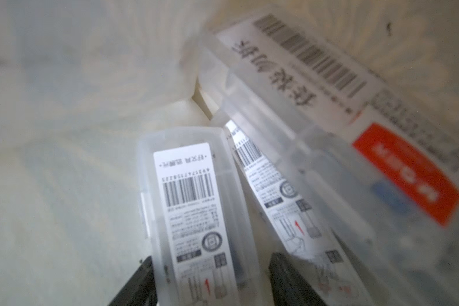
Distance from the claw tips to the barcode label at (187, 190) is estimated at 4 centimeters.
